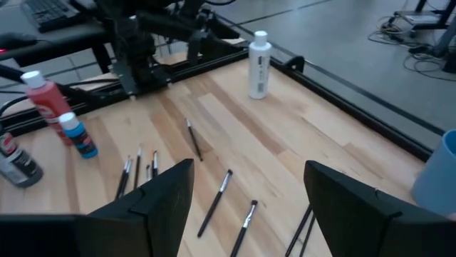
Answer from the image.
[request] Want the white cap seen at (32, 78) closer to the image centre? Push it from which side, left or right?
a) right
b) left
[reply] b
[request] If the arm picks up objects in order from the left of the image to the right, which does it grab first, the white-capped bottle seen at (260, 47) or the white cap seen at (32, 78)?
a) the white cap
b) the white-capped bottle
[reply] a
[request] If the picture were reflected across its vertical centre line, is the white-capped bottle seen at (260, 47) then to the left or right of the paint bottle seen at (75, 131)?
a) left
b) right
[reply] a
